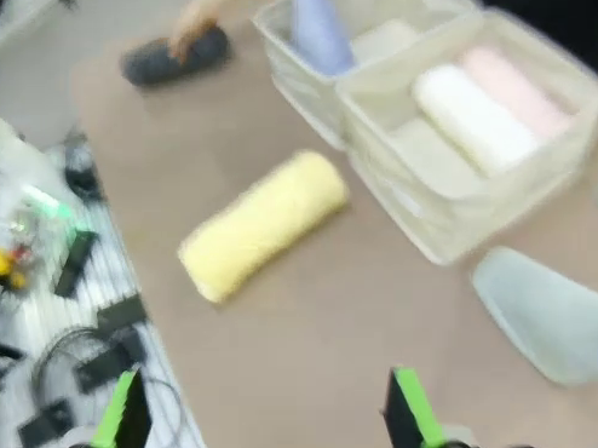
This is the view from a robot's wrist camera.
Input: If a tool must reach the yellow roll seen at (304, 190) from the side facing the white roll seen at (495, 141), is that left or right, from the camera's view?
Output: right
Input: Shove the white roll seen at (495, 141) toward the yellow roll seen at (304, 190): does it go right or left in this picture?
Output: left
